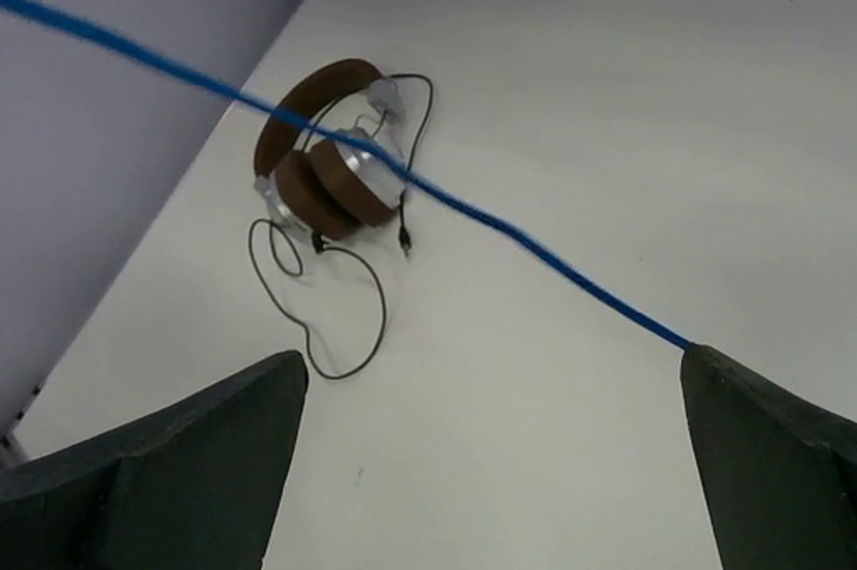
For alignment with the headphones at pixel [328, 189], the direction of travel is left.
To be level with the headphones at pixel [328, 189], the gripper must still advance 285 millimeters.
